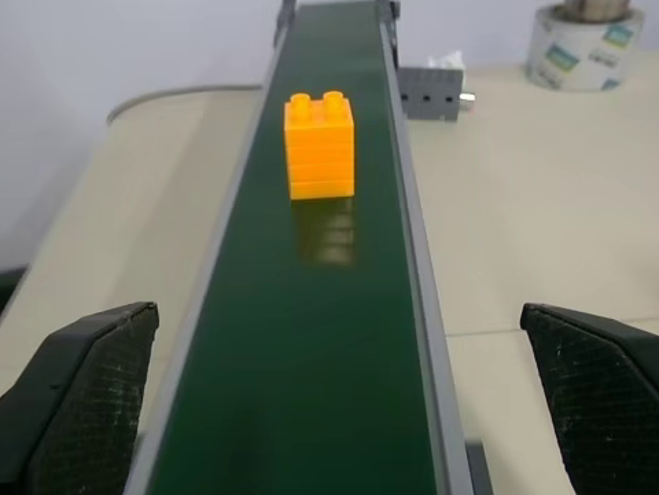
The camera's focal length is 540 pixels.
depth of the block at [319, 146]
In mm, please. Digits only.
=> 230
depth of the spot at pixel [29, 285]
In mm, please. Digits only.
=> 345
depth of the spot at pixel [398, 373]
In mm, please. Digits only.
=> 164
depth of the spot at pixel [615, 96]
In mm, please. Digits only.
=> 521
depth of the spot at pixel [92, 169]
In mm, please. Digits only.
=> 471
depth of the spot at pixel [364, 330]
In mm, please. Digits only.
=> 179
